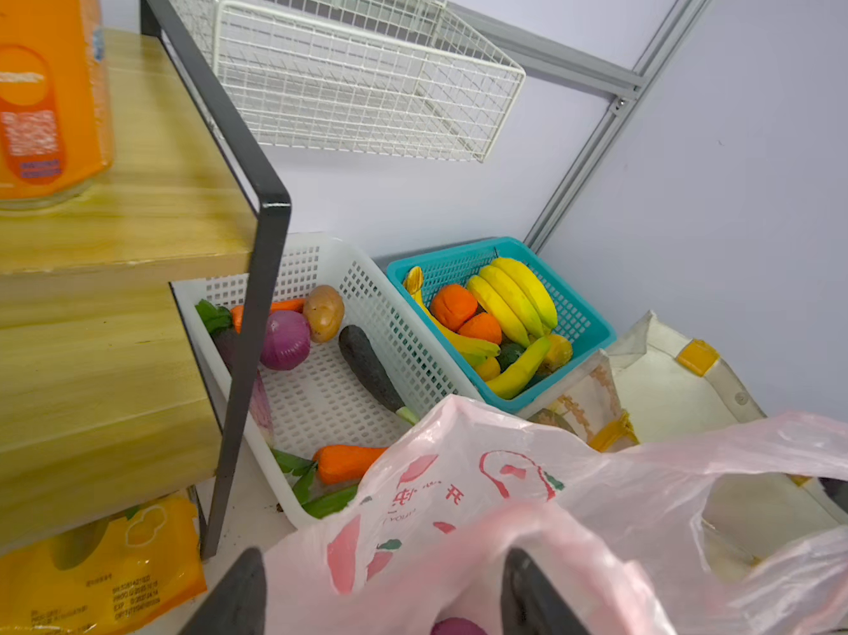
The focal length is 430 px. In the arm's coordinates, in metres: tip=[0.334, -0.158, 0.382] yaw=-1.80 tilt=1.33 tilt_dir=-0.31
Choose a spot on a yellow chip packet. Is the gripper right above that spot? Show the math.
Yellow chip packet: pixel (93, 574)
Going straight down, the gripper lands: below the image
Gap right in the image ~ -0.127 m
Gap up in the image ~ 0.092 m
Image right, in the arm's axes = (cos(yaw), sin(yaw)) = (cos(-1.80), sin(-1.80)) = (-0.227, -0.974)
Image up, in the arm's axes = (-sin(yaw), cos(yaw)) = (0.974, -0.227)
Move = gap right * image right + gap up * image up = -0.127 * (-0.227, -0.974) + 0.092 * (0.974, -0.227) = (0.118, 0.103) m
Goal = tip + move = (0.334, -0.158) + (0.118, 0.103) = (0.452, -0.055) m
Distance to move = sqrt(0.118**2 + 0.103**2) = 0.157 m
Lined up (within 0.02 m)? 0.157 >= 0.02, so no
